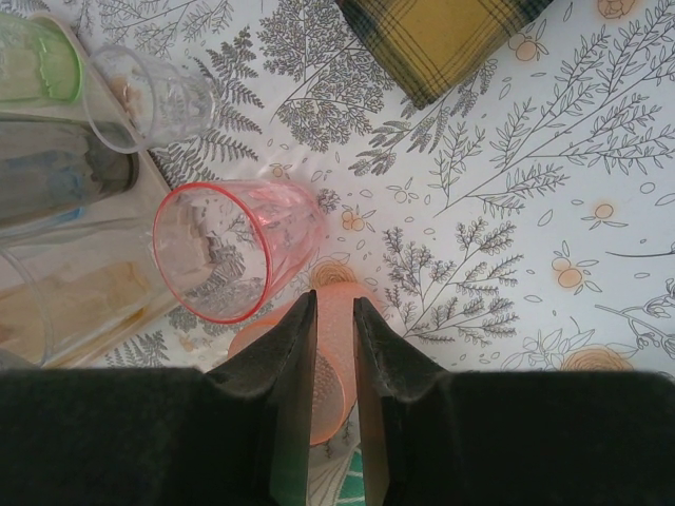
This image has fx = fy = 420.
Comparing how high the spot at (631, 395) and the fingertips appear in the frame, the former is lower.
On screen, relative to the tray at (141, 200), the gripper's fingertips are lower.
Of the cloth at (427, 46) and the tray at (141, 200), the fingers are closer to the cloth.
